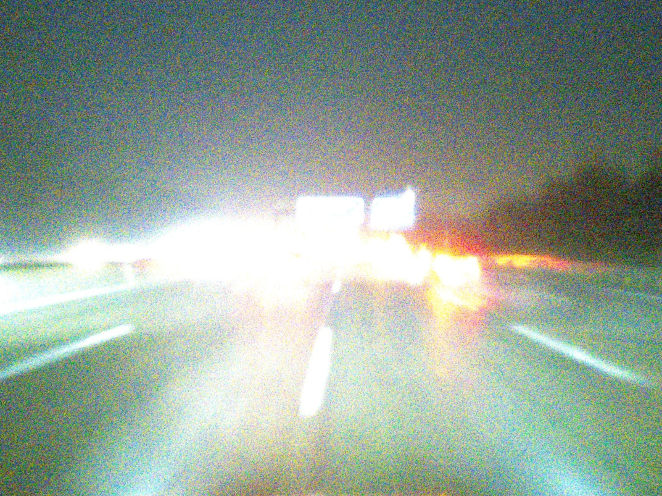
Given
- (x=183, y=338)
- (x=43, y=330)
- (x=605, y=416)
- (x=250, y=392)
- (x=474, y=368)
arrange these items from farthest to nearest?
1. (x=43, y=330)
2. (x=183, y=338)
3. (x=474, y=368)
4. (x=250, y=392)
5. (x=605, y=416)

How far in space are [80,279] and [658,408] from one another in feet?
67.1

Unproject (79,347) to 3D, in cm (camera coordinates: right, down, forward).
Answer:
(-379, 144, 1027)

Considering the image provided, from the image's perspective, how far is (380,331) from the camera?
39.9 feet

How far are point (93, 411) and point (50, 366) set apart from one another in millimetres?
2711

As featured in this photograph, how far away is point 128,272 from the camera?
28.5 metres

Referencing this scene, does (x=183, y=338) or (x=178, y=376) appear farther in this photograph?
(x=183, y=338)

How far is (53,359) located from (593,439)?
7125mm

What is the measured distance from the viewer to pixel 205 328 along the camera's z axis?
495 inches

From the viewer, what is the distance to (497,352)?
10.0 m

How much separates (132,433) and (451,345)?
6.39m

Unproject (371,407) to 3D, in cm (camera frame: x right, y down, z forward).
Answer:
(39, 146, 652)

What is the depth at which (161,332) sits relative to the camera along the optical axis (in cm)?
1195

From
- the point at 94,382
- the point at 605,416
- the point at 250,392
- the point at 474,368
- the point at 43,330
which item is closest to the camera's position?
the point at 605,416

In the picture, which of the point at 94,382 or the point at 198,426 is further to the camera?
the point at 94,382

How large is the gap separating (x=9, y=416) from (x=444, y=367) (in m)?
4.99

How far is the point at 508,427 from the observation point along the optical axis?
230 inches

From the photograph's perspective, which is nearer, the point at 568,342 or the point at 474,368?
the point at 474,368

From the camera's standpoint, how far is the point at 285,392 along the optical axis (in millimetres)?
7178

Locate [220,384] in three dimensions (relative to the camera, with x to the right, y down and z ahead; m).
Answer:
(-1.21, 1.43, 7.49)

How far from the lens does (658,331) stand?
13.3 metres

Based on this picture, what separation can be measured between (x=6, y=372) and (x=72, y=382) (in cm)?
114

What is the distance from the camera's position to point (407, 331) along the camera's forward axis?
11961 mm
